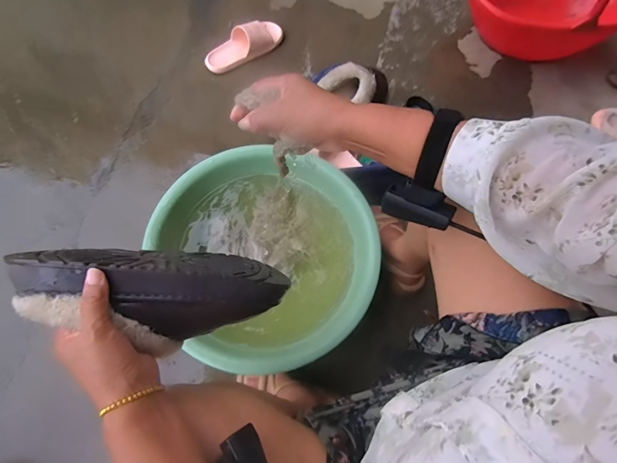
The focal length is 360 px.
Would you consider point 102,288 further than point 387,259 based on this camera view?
No

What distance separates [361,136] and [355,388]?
0.565 m

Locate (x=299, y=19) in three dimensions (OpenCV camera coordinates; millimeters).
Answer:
(-28, -657, 1116)

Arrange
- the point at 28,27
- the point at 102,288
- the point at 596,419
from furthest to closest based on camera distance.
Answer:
the point at 28,27 → the point at 102,288 → the point at 596,419

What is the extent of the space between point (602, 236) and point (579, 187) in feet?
0.130

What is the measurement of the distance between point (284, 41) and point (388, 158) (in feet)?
3.037

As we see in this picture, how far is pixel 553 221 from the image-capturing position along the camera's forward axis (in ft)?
0.958

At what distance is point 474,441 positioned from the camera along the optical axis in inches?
8.36

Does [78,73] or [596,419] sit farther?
[78,73]

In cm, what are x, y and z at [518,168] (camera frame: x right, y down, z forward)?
(17.0, -5.1, 29.1)

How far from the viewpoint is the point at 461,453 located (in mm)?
210

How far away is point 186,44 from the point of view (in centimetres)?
108.8

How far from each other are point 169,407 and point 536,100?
1.223m

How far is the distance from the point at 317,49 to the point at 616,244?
42.81 inches

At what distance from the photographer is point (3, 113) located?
100.0cm

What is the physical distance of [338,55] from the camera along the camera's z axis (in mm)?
1133

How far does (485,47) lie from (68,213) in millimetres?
1256

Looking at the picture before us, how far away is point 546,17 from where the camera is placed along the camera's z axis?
111.0 cm

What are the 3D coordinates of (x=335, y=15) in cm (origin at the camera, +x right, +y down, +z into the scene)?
(8.5, -68.7, 114.7)

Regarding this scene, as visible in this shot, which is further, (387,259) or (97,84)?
(97,84)

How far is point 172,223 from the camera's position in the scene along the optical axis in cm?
73.4

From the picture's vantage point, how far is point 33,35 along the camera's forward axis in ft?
3.691

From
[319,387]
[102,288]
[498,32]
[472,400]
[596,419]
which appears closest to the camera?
[596,419]
